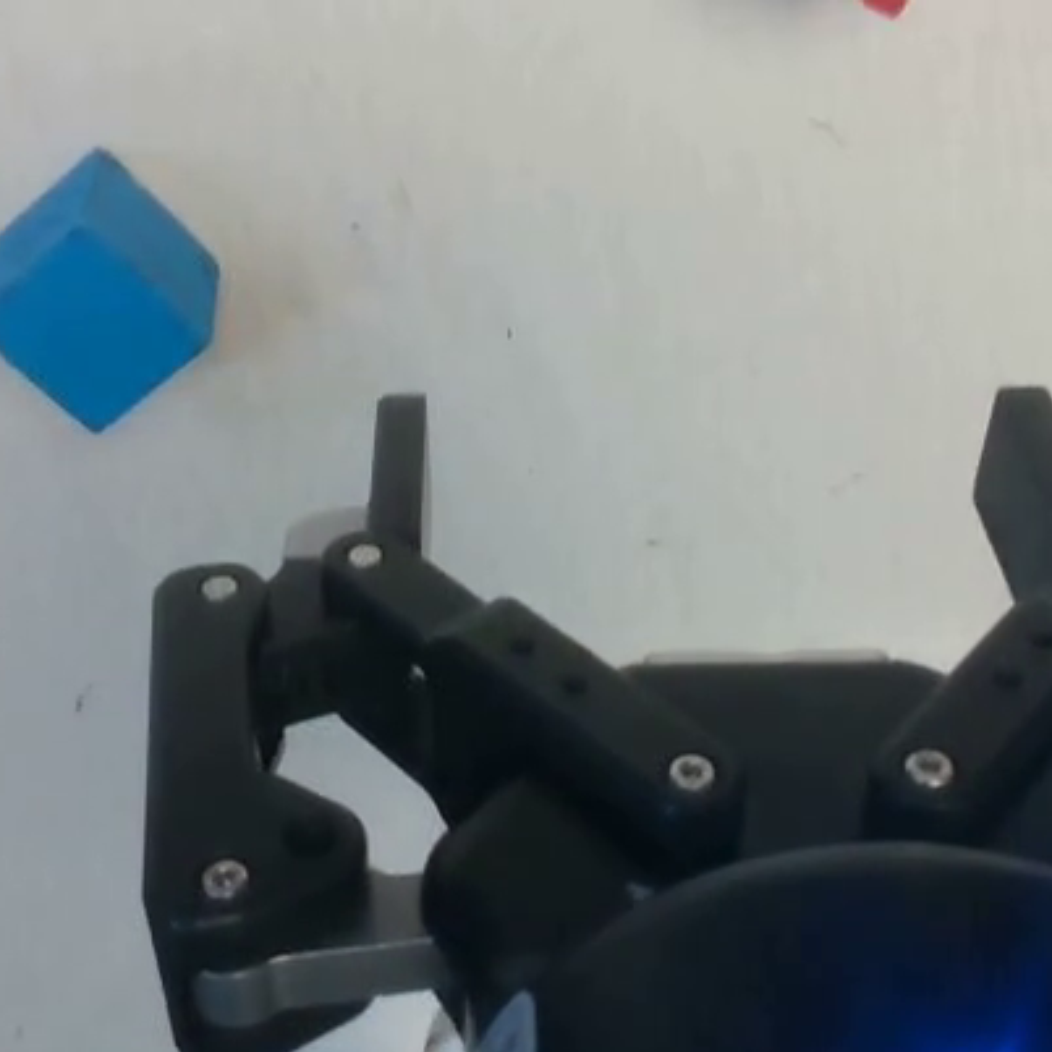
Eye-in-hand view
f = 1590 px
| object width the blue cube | 6.6 cm |
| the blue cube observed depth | 45.0 cm |
